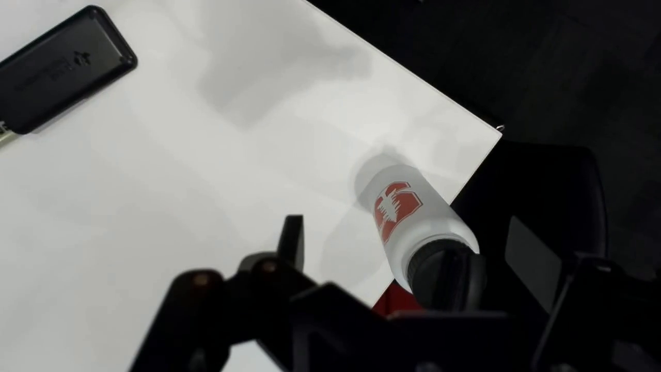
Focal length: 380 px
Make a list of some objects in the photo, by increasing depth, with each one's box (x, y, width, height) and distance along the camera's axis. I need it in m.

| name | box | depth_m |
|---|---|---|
| white water bottle | [355, 154, 129, 155] | 0.346 |
| black chair | [452, 141, 156, 118] | 0.574 |

